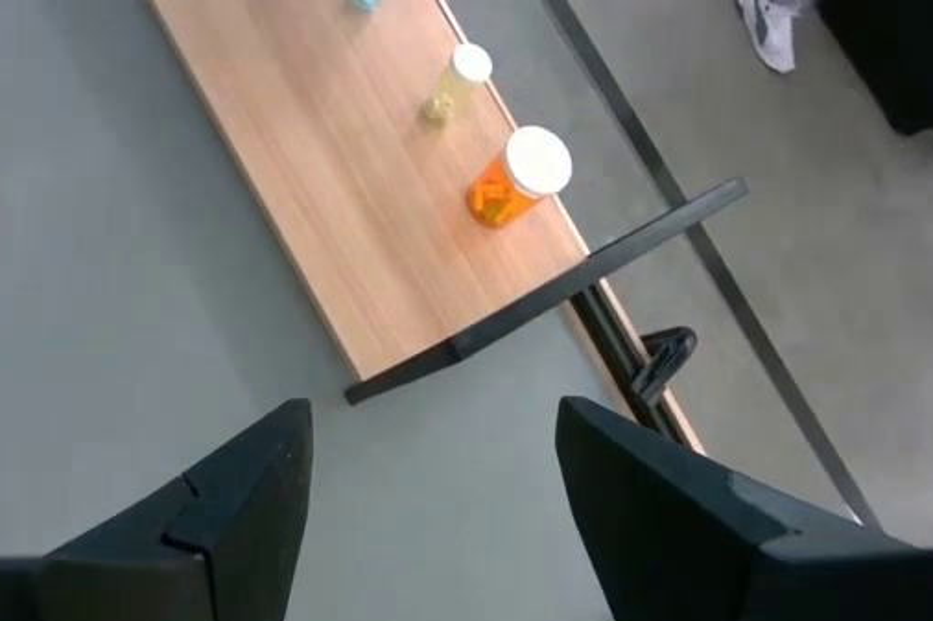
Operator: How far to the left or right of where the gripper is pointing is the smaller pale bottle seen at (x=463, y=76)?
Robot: 0.032 m to the right.
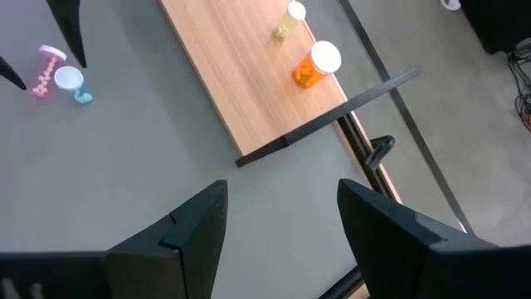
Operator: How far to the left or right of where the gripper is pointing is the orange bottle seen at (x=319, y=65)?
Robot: 0.062 m to the right.
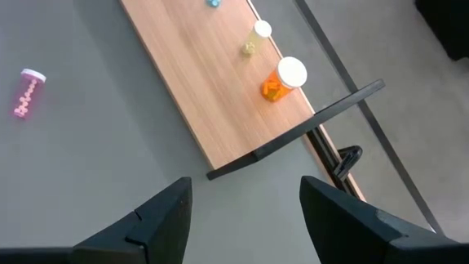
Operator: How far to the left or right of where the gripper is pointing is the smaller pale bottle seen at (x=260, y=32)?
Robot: 0.035 m to the right.
